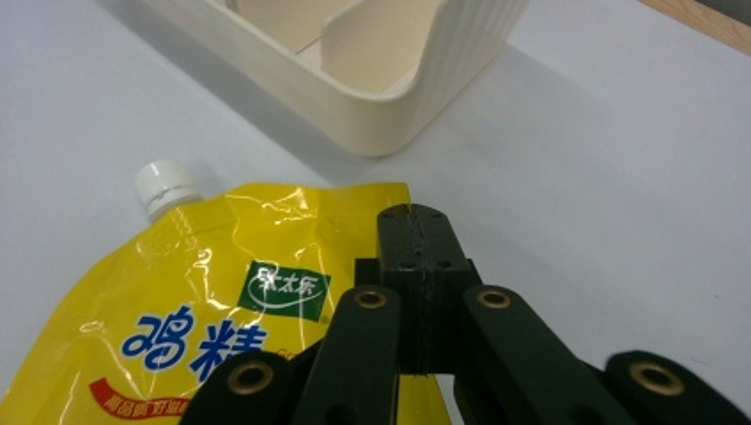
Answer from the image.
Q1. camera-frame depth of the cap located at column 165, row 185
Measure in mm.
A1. It's 145 millimetres away.

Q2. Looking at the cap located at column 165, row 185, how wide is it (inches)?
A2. Roughly 0.7 inches.

